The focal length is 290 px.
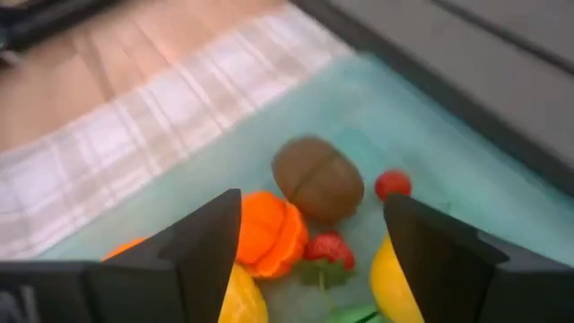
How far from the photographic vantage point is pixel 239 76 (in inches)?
11.50

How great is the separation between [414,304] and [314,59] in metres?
0.23

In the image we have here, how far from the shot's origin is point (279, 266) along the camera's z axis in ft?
0.58

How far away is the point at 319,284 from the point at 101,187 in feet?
0.66

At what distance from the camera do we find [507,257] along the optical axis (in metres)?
0.06

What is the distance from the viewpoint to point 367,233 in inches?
8.20

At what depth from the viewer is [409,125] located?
0.797 ft

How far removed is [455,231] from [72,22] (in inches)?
18.70

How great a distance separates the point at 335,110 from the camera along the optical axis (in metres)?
0.26

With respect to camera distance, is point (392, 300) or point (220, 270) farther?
point (392, 300)

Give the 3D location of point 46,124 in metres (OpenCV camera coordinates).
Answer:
(-0.248, -0.036, 0.298)

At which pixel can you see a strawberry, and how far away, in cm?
[326,248], 18.6 cm

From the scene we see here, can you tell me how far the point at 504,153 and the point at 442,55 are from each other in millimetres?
109

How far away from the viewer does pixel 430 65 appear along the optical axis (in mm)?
267

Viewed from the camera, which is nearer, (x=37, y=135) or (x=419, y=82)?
(x=419, y=82)

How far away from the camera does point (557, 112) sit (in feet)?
0.76

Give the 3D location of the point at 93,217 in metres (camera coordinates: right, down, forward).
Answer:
(-0.158, 0.048, 0.237)

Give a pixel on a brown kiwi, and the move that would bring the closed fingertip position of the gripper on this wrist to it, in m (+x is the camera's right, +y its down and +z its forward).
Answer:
(319, 179), offset (0.010, -0.005, 0.070)

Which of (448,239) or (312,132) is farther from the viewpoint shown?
(312,132)
